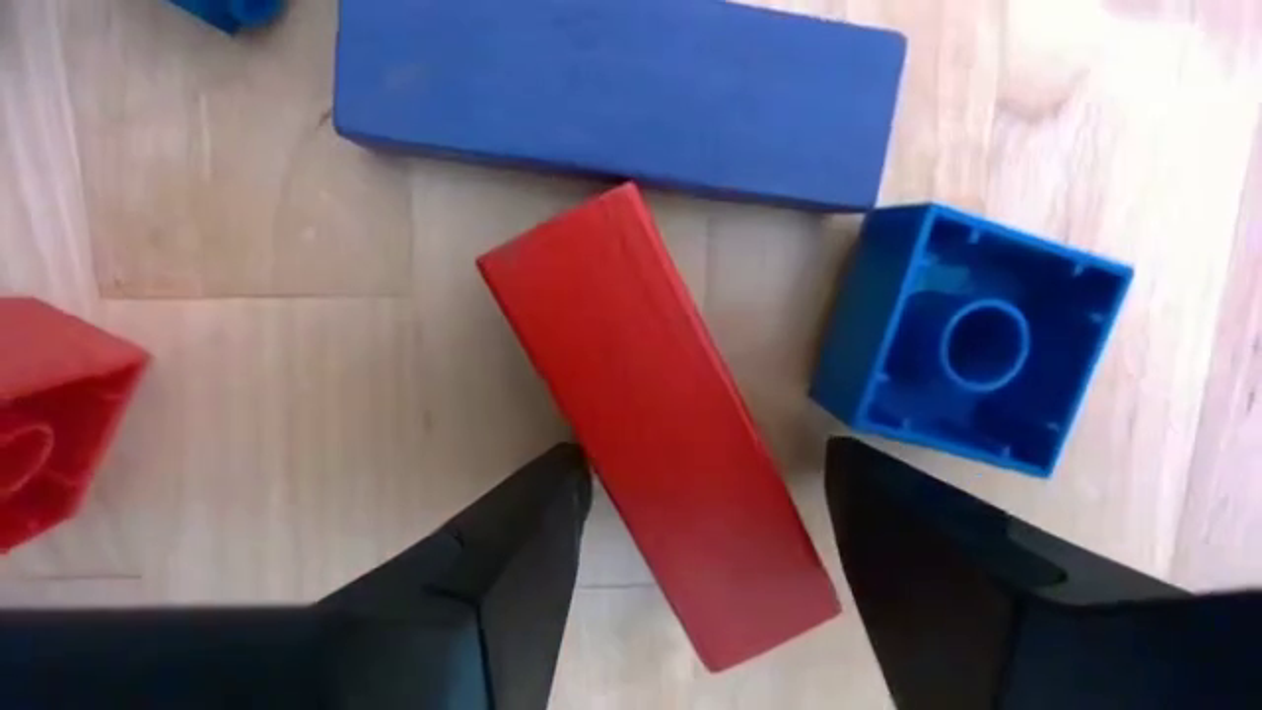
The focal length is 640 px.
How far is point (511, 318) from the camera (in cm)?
7.5
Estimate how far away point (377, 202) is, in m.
0.083
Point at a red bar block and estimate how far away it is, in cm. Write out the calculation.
Position in the image: (584, 283)
Opposite edges: (596, 466), (737, 396)
Size in the image = √((737 − 596)² + (466 − 396)²) = 157 px
Physical size ≈ 2.0 cm
Depth = focal length × physical size / size in the image = 640 × 2.0 / 157 = 8.2 cm
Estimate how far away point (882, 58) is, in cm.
7.5
